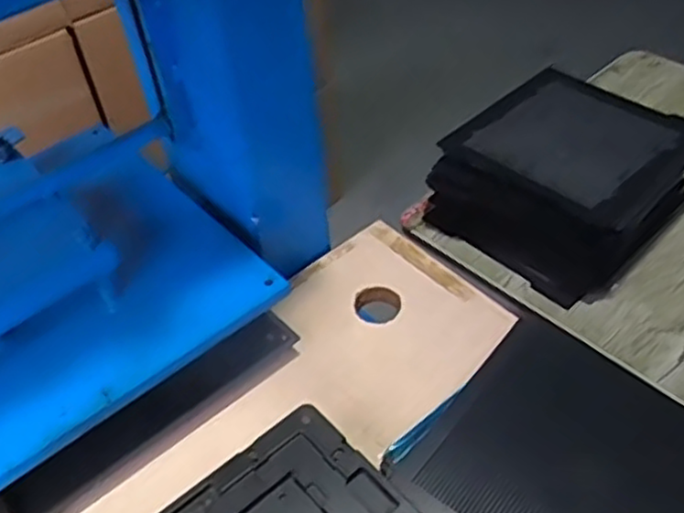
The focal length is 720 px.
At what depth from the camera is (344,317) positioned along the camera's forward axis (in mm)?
777

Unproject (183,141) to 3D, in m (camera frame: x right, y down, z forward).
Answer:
(-0.161, -0.117, 0.735)

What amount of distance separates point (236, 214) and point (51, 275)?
0.218m

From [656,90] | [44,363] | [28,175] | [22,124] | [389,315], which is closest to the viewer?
[44,363]

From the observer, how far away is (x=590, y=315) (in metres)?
0.842

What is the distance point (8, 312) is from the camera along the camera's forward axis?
59.5 centimetres

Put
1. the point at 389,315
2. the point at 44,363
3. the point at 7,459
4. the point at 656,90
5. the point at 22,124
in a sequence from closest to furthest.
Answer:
the point at 7,459
the point at 44,363
the point at 389,315
the point at 656,90
the point at 22,124

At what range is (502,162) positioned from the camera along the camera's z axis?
0.852 meters

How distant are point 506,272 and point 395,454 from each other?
0.342 m

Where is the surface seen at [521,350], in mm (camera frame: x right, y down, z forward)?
(170, 90, 686)

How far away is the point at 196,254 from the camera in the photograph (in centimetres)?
69.5

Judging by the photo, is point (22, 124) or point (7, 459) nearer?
point (7, 459)

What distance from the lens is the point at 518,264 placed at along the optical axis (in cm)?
90.6

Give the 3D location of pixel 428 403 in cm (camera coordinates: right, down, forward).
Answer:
(8.6, 14.6, 71.2)

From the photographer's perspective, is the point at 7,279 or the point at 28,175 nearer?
the point at 7,279

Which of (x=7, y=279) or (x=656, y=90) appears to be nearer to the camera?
(x=7, y=279)

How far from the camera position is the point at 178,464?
0.664m

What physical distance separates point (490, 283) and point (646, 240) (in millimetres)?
226

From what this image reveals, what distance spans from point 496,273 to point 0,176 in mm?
579

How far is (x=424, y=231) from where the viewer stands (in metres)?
0.964

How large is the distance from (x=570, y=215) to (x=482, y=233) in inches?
5.32

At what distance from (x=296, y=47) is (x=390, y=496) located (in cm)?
40.4

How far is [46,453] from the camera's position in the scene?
572 mm
